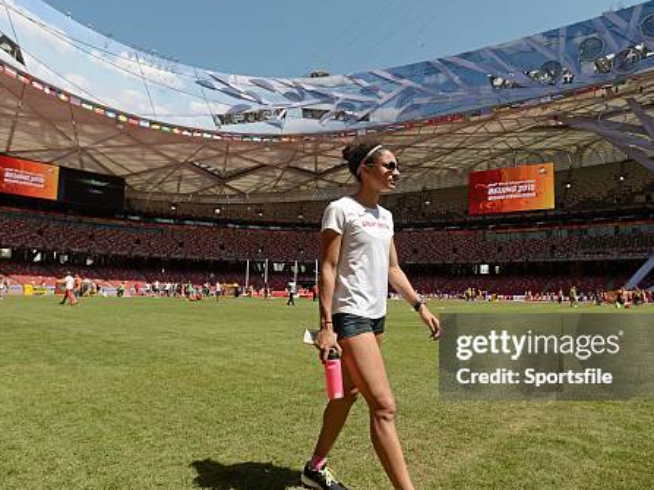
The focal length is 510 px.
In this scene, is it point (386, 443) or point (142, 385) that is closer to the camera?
point (386, 443)

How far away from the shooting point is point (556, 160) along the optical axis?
58.7 metres

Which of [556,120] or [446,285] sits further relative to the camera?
[446,285]

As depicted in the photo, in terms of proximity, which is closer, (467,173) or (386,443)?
(386,443)

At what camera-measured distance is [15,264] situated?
55033 mm

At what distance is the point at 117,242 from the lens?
64.4 m

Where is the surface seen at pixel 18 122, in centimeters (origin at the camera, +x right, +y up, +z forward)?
(-2593, 1034, 4483)

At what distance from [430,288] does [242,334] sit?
53674 millimetres

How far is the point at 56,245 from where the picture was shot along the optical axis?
193 feet

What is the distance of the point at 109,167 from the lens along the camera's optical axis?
59.7m

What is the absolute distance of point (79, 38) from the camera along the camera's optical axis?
45153mm

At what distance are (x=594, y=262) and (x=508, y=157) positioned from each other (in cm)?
1582

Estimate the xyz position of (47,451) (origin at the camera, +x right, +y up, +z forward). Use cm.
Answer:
(-209, -155, 392)

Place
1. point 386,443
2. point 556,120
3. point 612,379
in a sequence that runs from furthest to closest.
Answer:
1. point 556,120
2. point 612,379
3. point 386,443

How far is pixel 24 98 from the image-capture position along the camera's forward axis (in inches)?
1579

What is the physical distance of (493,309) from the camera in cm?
2986

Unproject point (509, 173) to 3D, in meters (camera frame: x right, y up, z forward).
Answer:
(17.46, 6.83, 47.50)

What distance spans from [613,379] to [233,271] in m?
66.5

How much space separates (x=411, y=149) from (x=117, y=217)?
127ft

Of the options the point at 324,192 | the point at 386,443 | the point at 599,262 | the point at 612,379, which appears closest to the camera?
the point at 386,443

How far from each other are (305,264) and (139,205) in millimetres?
24550

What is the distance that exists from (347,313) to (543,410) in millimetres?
3451

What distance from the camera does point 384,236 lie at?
3196 mm
